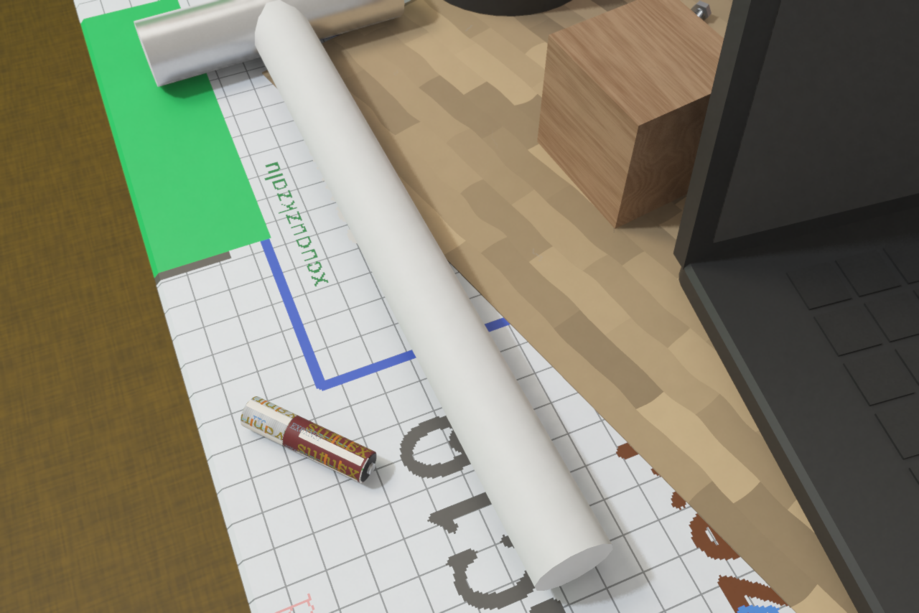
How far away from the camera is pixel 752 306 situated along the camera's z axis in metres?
0.306

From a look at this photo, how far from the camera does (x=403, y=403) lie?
298mm

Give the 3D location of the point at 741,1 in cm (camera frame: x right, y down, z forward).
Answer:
(7.5, -8.1, 24.2)

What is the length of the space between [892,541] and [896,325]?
0.076 meters

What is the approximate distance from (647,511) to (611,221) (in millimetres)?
113

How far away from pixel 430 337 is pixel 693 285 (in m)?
0.096

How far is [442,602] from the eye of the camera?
0.858 feet

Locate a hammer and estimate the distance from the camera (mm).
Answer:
(398, 260), 300 mm

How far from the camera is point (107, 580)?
1.124 meters

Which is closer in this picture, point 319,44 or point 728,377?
point 728,377

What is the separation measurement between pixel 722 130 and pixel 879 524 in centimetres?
12.3

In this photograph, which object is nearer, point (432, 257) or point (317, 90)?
point (432, 257)

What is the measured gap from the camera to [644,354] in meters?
0.309

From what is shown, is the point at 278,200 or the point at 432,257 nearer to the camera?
the point at 432,257

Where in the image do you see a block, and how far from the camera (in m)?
(629, 104), 0.303 m

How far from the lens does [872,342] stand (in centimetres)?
29.7

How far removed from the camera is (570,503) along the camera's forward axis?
0.252 meters

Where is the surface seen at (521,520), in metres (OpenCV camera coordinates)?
(0.017, 0.059, 0.252)

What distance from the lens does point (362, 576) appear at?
0.266 metres
